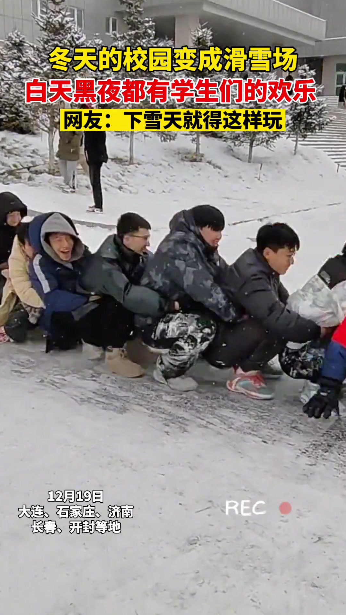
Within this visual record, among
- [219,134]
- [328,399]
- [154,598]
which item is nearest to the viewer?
[154,598]

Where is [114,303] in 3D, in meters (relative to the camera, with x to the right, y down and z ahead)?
(-0.23, -0.01, 2.37)

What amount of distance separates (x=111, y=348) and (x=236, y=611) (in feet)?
4.31

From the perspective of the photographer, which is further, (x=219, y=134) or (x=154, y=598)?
(x=219, y=134)

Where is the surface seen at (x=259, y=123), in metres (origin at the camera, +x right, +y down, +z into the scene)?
(1.46, -3.08, 10.02)

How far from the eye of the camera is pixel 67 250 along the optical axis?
8.15 feet

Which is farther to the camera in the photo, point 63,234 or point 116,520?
point 63,234

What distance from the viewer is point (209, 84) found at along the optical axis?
680 cm

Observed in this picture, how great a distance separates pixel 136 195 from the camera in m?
7.71

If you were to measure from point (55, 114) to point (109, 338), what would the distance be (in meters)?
6.12

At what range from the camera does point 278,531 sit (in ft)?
4.95

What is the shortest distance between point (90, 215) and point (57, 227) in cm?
367

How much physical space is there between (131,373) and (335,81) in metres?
20.5

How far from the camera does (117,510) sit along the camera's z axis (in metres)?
1.58

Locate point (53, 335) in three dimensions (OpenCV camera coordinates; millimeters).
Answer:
(-520, 122, 2605)

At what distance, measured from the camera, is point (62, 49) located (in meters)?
5.59

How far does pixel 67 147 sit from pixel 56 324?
191 inches

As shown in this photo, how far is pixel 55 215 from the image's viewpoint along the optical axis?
2.46 metres

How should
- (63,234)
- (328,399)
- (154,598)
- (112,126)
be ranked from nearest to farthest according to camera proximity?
(154,598) → (328,399) → (63,234) → (112,126)

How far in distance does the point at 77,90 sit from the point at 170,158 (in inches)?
229

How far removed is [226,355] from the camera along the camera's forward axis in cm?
223

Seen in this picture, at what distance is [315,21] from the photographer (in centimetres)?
1858

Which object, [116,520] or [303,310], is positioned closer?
[116,520]
